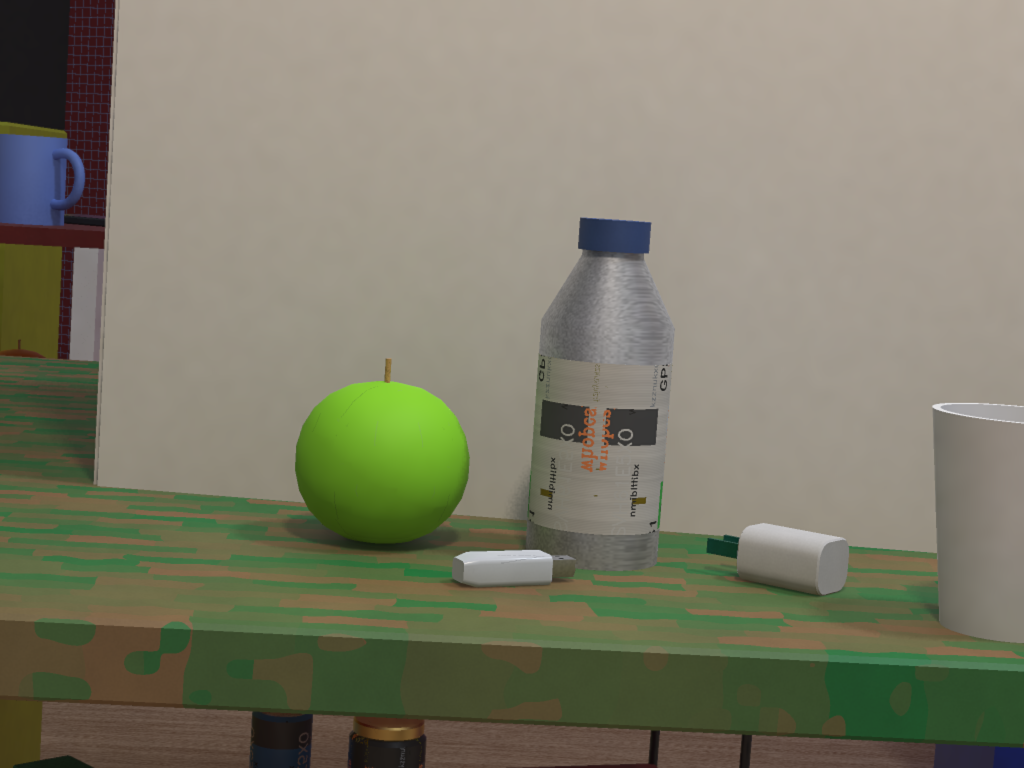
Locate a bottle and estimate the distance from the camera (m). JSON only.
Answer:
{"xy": [602, 406], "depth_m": 0.773}

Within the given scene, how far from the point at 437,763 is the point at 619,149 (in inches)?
87.72

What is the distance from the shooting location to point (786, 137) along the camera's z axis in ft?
2.824

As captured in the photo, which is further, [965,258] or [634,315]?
[965,258]

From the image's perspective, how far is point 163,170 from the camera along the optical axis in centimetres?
88.3

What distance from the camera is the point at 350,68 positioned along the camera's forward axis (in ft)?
2.861

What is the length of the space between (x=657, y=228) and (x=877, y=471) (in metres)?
0.151

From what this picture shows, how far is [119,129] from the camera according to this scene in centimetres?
88.3

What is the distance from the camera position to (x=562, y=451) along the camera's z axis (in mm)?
780

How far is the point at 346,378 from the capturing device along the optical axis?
0.887 metres

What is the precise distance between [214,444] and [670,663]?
1.038 feet

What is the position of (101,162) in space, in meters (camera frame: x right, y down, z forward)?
(-1.173, -0.633, 5.408)

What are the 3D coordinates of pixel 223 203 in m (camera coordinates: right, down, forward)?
(-0.135, -0.084, 0.883)

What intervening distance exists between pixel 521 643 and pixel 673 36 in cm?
33.1

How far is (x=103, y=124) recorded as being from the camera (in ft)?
17.704

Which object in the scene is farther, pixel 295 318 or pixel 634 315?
pixel 295 318

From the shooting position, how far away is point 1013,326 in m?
0.862

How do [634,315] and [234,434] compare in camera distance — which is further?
[234,434]
